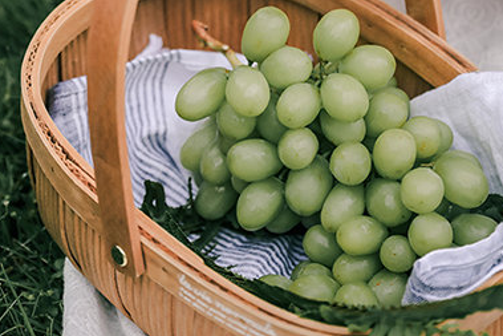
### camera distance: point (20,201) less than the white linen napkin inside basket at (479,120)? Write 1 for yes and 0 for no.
0

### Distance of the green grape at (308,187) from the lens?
64 cm

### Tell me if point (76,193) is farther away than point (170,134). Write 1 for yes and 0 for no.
0

